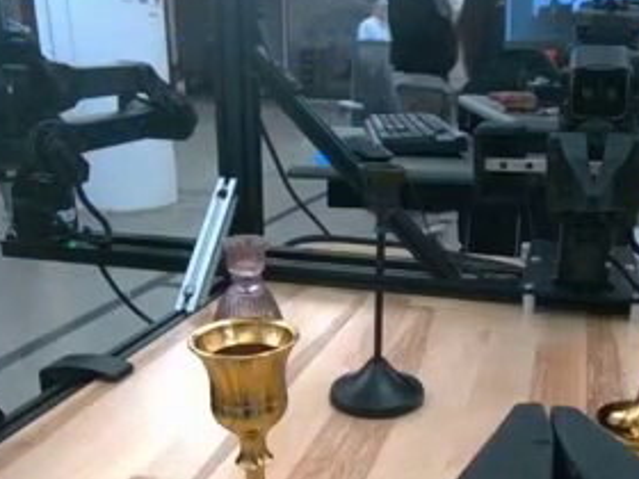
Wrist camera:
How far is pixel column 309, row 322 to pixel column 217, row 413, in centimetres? 46.4 cm
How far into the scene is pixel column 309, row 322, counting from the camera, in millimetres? 699 mm
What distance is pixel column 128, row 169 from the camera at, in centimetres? 399.2 cm
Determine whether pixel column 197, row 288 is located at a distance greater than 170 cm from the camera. nope
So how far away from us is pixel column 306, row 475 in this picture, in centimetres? 44.5 cm
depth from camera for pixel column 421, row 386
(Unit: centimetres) 54.0 cm
